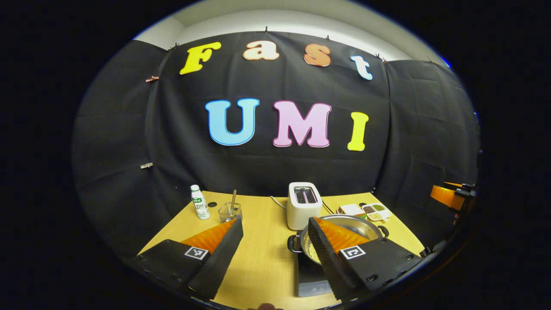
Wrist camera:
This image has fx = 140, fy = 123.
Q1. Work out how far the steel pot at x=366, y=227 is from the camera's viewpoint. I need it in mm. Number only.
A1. 359

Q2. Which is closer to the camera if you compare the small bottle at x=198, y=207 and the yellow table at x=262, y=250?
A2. yellow table

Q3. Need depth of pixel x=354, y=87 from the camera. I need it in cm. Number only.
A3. 75.4

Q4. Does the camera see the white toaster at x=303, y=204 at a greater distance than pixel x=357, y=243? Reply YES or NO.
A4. YES

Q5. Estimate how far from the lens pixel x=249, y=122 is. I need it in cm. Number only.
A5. 79.8

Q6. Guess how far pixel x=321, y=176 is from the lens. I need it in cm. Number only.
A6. 91.3

